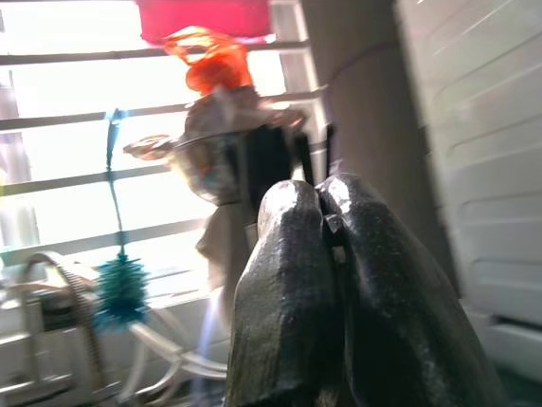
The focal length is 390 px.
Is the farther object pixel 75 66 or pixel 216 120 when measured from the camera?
pixel 75 66

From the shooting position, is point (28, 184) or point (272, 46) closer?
point (28, 184)

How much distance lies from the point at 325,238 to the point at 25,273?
587mm

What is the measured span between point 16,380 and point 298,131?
509 millimetres

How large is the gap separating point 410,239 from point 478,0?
1.584 feet

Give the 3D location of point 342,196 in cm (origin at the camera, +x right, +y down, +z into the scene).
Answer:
(1.4, -0.1, 7.5)

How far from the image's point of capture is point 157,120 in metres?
0.66

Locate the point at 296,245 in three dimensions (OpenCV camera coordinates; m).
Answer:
(0.004, 0.007, 0.064)

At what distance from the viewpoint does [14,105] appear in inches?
24.36

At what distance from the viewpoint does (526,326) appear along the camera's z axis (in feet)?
1.46

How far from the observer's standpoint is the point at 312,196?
7.7cm

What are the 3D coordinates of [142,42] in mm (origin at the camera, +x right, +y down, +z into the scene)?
(-235, -295, 676)

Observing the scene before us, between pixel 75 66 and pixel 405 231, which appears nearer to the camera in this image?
pixel 405 231

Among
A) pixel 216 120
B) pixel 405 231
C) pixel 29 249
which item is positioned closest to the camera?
pixel 405 231

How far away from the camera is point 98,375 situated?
0.38 m

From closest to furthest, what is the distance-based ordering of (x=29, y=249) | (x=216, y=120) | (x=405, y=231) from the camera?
(x=405, y=231) < (x=216, y=120) < (x=29, y=249)

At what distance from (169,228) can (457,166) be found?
46.5 centimetres

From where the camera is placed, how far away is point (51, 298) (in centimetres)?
54.0

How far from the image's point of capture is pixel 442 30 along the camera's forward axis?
48.4 centimetres

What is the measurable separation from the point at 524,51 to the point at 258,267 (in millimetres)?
449

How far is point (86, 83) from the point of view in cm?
64.2

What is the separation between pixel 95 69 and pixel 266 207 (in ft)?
2.25

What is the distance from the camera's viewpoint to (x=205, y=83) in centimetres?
47.3
